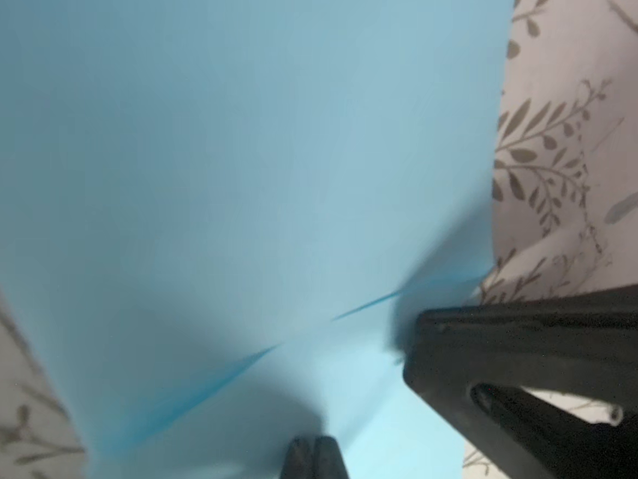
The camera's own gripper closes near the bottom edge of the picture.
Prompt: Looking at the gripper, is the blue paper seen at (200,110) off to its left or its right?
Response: left

